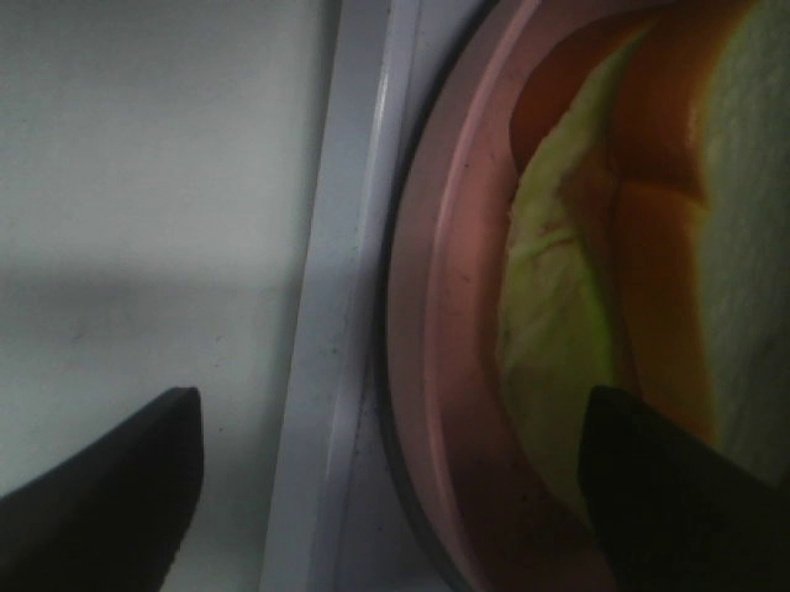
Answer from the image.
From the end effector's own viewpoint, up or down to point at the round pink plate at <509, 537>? Down
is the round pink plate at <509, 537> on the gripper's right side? Yes
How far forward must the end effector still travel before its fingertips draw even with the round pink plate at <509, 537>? 3.1cm
